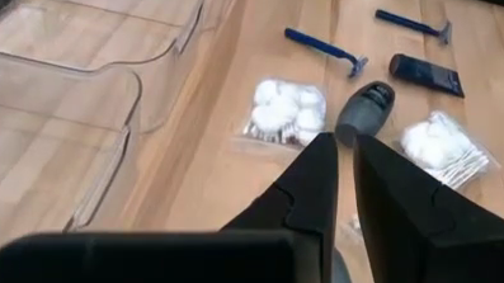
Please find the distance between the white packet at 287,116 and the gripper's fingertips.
Approximately 314 mm.

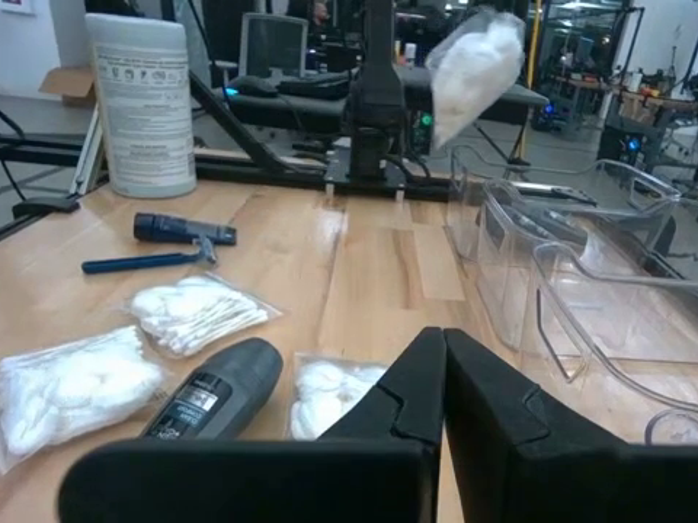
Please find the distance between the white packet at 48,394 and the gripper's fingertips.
Approximately 268 mm.

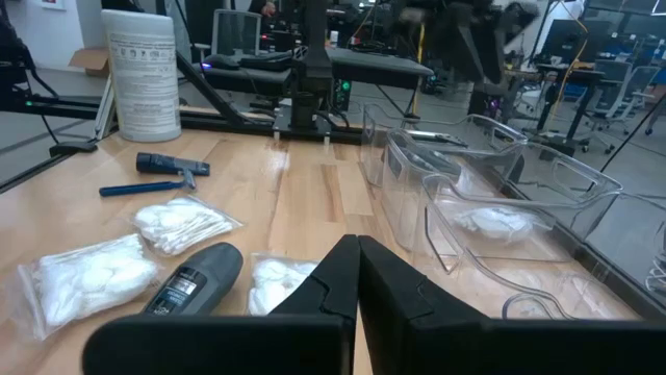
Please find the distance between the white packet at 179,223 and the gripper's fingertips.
Approximately 306 mm.

